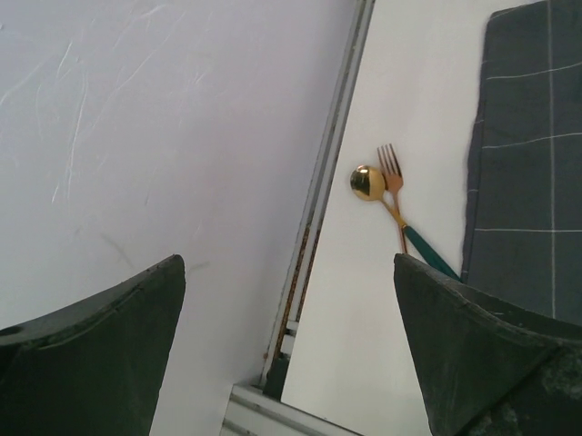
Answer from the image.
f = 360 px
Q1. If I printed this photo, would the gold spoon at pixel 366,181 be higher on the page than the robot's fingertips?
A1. yes

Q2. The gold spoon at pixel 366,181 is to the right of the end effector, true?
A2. yes

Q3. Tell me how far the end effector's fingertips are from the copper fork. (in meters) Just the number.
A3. 0.334

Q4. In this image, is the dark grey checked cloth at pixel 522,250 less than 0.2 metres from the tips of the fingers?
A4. no

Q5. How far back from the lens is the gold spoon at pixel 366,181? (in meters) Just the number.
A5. 0.427

